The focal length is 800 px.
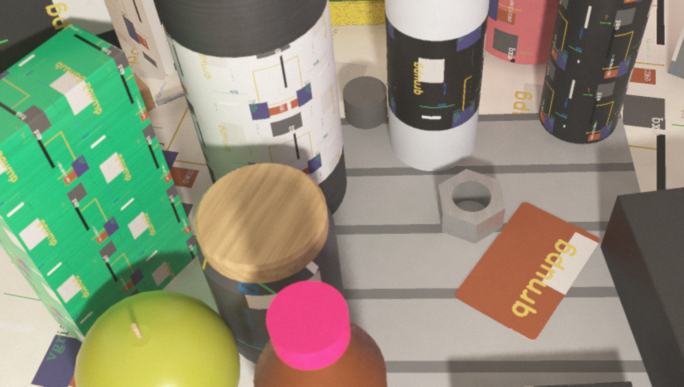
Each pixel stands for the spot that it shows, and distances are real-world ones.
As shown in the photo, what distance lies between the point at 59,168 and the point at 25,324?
0.508ft

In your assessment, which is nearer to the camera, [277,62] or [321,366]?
[321,366]

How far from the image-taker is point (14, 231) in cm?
37.1

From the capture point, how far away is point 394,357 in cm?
45.4

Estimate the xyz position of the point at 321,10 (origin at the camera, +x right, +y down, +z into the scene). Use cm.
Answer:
(-1.0, -9.3, 40.1)

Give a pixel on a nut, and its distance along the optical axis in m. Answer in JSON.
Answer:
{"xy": [473, 192], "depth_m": 0.511}

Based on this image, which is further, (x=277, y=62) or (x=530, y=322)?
(x=530, y=322)

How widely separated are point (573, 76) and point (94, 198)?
11.56 inches

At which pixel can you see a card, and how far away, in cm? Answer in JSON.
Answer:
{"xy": [527, 270], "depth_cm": 48.2}

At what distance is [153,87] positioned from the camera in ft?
1.988

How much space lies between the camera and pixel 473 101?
0.499 meters

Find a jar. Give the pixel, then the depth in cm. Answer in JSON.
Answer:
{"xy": [263, 244], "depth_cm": 37.9}

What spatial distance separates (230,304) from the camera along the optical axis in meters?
0.401

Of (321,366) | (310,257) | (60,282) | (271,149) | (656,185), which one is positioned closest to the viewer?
(321,366)

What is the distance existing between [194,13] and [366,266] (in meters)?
0.197

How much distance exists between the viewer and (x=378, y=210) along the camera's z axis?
519mm

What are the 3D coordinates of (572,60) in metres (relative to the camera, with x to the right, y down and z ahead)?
(0.140, -0.081, 0.485)

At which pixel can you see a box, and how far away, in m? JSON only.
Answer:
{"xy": [85, 181], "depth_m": 0.393}

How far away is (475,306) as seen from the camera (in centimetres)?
46.9

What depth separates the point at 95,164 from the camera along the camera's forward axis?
0.393 metres

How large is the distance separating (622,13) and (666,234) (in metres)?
0.126
